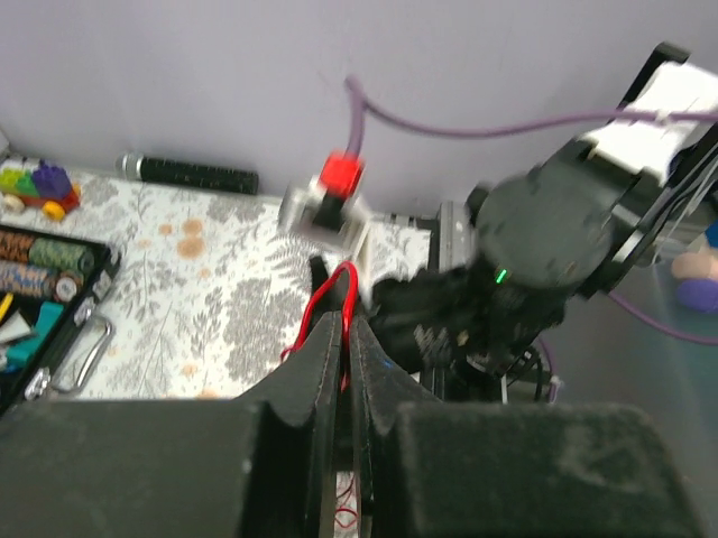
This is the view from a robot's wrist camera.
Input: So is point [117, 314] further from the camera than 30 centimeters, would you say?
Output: yes
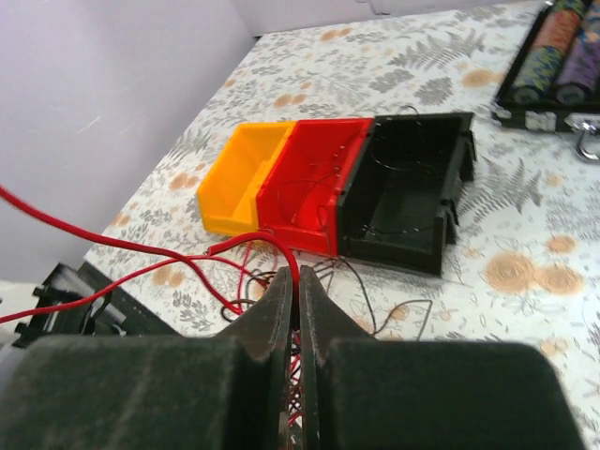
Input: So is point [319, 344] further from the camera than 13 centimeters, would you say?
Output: no
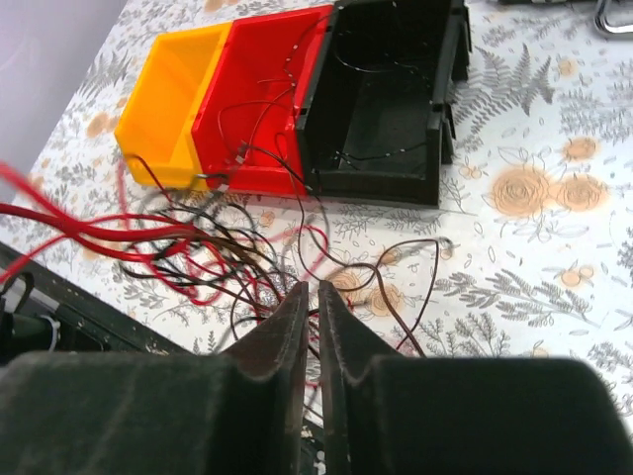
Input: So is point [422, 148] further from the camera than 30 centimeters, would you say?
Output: yes
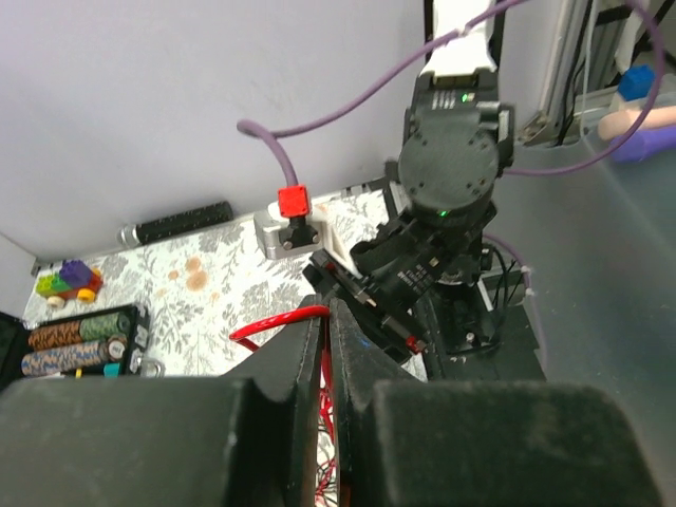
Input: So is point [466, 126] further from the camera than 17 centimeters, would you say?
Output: yes
